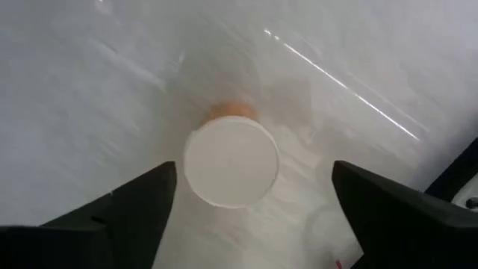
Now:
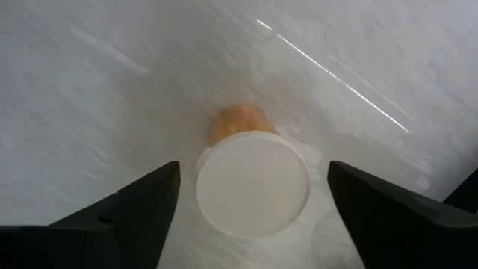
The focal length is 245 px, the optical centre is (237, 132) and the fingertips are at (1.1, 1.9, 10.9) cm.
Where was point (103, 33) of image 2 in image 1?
[126, 49]
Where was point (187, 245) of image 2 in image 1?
[189, 232]
